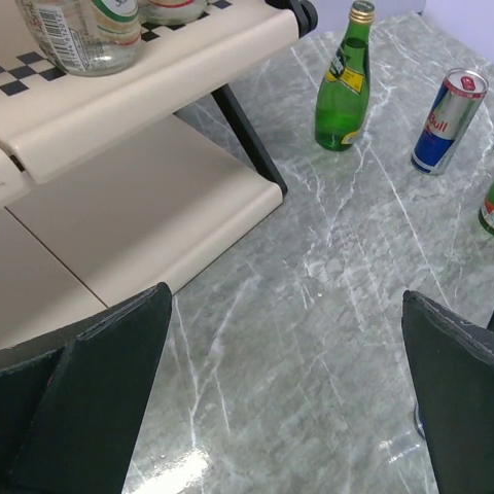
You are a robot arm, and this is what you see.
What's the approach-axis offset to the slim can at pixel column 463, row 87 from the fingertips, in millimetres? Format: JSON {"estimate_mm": 362}
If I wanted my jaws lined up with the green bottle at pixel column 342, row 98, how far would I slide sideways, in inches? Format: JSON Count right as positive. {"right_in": 2}
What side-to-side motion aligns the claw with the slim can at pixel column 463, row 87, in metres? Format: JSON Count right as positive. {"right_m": 0.19}
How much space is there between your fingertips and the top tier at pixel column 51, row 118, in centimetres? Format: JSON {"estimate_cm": 18}
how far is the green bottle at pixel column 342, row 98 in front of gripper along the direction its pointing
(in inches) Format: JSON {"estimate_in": 15}
